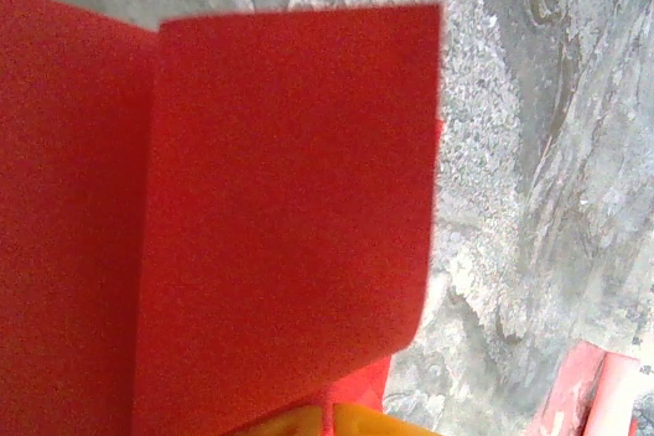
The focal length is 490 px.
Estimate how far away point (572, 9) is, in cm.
13.8
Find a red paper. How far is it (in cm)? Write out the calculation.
Pixel: (292, 160)
Endpoints: (276, 408), (301, 12)
Apparent size = √((301 − 276)² + (408 − 12)²) = 397 px
Real size ≈ 5.5 cm
Distance = focal length × real size / apparent size = 490 × 5.5 / 397 = 6.8 cm
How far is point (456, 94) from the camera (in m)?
0.103
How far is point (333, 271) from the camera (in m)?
0.074
